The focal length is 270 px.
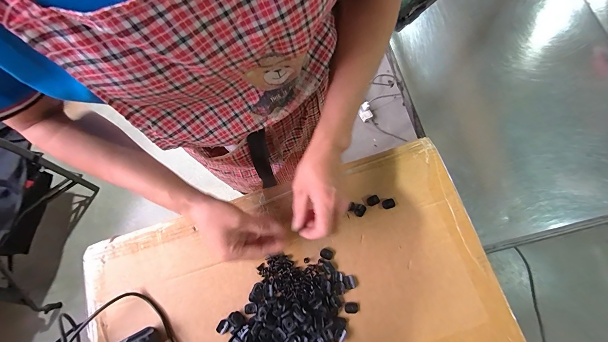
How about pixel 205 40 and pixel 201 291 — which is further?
pixel 201 291

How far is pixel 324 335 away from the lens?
1.284 ft

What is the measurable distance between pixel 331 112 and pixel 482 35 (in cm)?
59.1

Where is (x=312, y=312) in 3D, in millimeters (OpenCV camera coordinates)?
(13, 205, 396)

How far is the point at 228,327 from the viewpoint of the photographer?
0.401 meters

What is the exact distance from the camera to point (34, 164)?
102.5cm

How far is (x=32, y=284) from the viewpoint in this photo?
3.342ft

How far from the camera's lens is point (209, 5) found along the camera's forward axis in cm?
18.1

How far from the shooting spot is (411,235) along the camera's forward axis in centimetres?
42.8

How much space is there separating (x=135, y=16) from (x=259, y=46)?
0.089 m

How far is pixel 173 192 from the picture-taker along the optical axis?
33.7 cm

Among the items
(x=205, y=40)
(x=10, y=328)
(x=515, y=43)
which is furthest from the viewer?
(x=10, y=328)

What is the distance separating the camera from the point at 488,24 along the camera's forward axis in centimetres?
67.7

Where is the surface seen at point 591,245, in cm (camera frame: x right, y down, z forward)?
(138.0, 35.7, 130.9)

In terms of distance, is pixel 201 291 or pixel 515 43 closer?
pixel 201 291

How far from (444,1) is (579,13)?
0.377 m

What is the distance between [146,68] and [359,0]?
9.60 inches

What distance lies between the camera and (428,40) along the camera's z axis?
0.660 metres

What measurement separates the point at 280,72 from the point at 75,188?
1391 millimetres

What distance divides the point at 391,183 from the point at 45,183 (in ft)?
4.736

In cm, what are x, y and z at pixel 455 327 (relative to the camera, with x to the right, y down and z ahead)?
(22.0, 22.8, 39.6)

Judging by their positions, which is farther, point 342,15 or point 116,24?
point 342,15

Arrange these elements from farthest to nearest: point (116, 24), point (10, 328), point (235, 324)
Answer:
point (10, 328)
point (235, 324)
point (116, 24)
